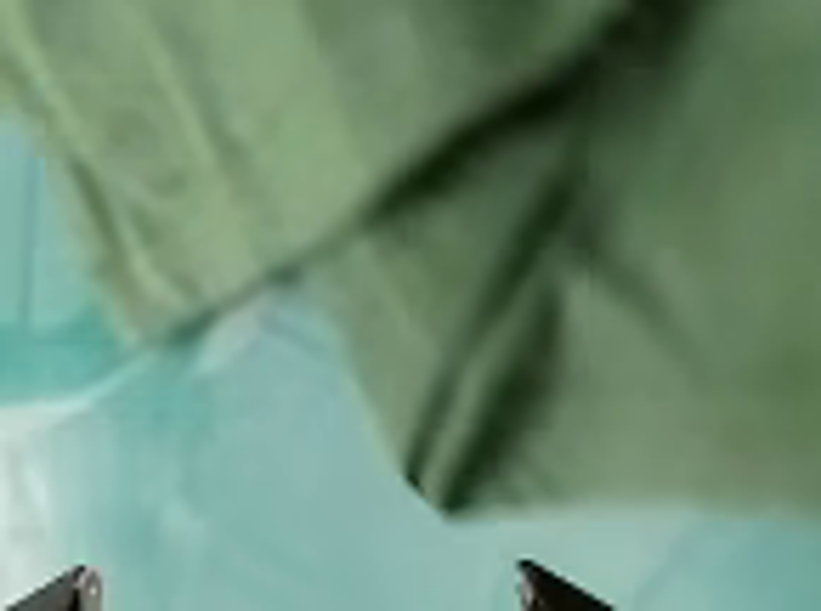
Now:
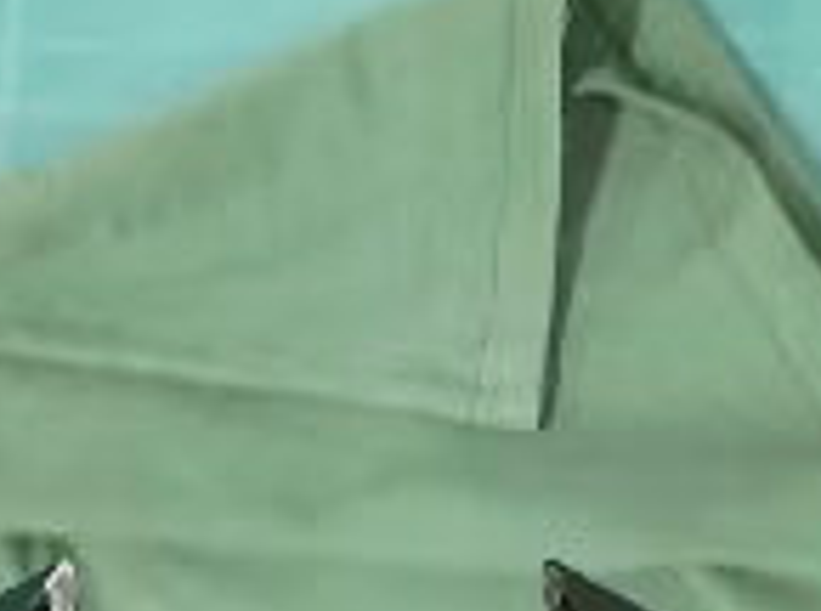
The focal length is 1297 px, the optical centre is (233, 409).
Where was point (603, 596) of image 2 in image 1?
on the gripper
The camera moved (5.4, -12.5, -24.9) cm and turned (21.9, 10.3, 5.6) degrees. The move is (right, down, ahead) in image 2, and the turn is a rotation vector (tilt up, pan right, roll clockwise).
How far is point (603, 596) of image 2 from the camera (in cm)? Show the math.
Match in image 1: it moves with the camera, so can't triangulate
Depth ≈ 15.8 cm
